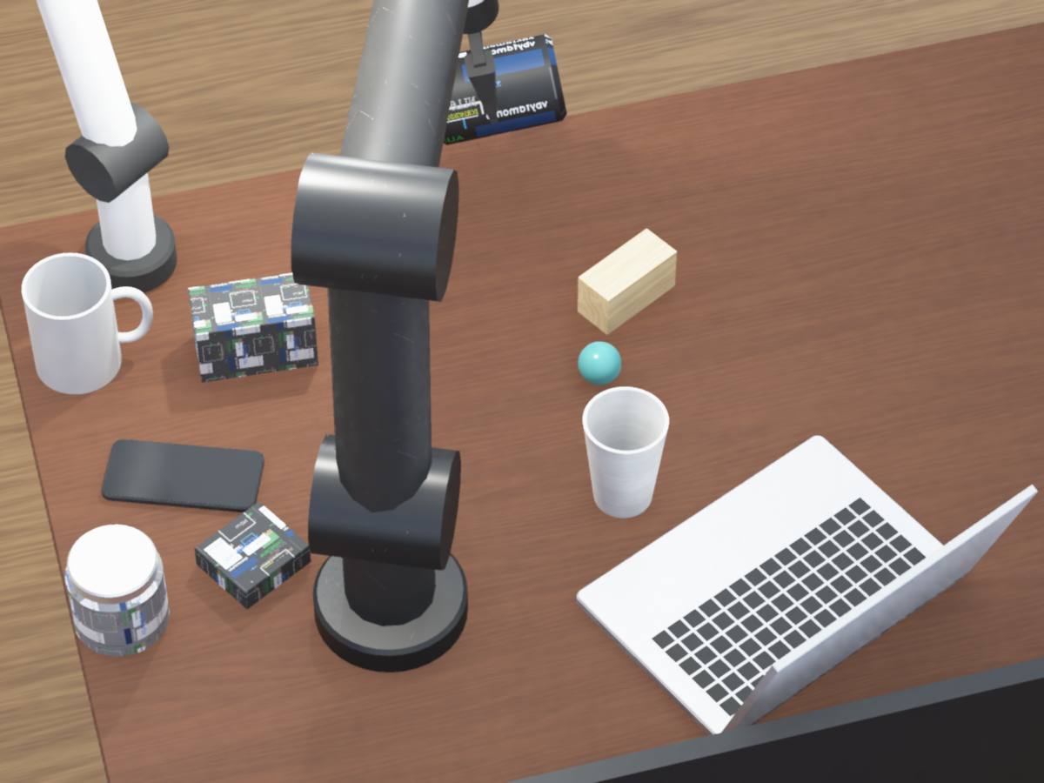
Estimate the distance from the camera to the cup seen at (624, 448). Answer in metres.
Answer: 3.06
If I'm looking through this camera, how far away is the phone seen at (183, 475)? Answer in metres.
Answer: 3.07
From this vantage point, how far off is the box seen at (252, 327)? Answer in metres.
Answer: 3.11
